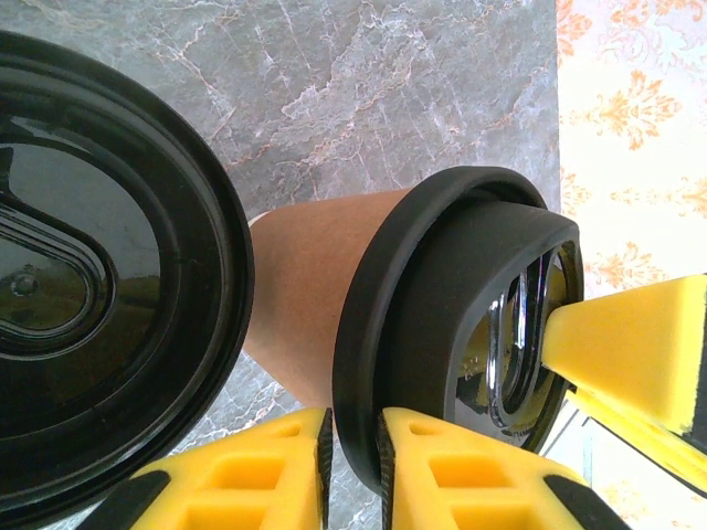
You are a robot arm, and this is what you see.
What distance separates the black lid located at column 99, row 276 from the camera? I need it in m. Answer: 0.10 m.
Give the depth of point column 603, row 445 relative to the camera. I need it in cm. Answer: 47 cm.
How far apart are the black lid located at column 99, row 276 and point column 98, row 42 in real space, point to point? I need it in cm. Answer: 7 cm.
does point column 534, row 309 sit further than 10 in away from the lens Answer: No.
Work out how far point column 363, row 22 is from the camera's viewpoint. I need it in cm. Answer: 19 cm.
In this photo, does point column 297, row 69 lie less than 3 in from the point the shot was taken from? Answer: No.
